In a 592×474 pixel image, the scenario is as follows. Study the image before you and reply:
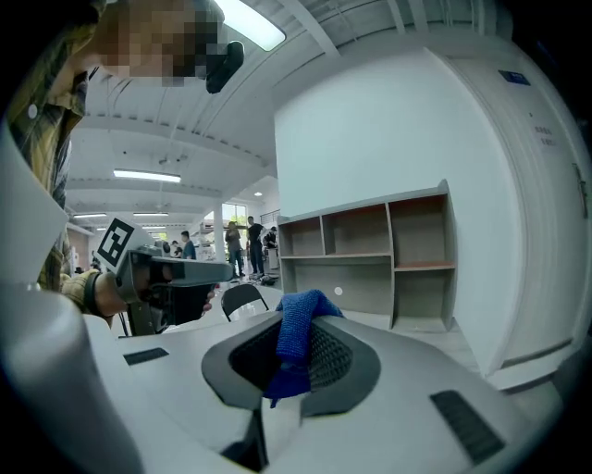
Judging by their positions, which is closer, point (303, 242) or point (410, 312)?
point (410, 312)

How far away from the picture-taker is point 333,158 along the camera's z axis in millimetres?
772

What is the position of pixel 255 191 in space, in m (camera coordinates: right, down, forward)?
(-1.155, -1.400, 3.852)

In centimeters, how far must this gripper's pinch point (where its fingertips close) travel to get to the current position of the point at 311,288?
85.0

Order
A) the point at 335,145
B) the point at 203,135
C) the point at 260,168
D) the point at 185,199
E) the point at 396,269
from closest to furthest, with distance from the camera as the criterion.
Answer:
the point at 396,269
the point at 335,145
the point at 203,135
the point at 260,168
the point at 185,199

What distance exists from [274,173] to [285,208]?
2047 millimetres

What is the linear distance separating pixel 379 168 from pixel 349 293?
27.95 inches

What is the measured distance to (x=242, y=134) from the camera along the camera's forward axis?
5.948 ft

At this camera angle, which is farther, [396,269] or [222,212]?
[222,212]

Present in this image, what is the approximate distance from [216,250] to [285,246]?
3673 mm

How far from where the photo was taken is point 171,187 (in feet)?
8.440

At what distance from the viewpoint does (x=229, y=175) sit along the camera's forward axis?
2883 mm

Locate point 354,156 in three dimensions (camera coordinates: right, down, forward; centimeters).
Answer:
(33.7, -46.9, 69.3)

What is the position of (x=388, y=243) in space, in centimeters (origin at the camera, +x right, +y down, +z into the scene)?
(45.8, 1.8, 61.1)

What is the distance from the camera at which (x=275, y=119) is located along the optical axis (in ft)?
3.537

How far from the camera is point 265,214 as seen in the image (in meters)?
3.974

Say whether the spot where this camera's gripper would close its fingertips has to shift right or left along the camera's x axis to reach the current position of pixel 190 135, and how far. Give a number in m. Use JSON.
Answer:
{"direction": "left", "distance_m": 1.524}

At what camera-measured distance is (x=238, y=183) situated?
324.1 cm

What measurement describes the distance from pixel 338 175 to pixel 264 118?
66.26 inches

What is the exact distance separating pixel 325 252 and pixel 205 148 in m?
2.327

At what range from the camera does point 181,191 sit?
109.98 inches

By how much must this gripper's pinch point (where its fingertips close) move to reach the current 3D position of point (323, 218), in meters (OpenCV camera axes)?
(0.149, -0.157, 0.594)

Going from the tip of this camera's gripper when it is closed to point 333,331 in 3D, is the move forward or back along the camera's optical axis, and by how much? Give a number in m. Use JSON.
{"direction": "back", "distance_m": 0.035}

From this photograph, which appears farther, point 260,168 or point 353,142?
point 260,168

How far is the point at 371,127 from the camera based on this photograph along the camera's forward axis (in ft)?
2.010

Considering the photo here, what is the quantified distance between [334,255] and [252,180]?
2.915m

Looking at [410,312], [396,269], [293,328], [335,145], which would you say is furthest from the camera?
[335,145]
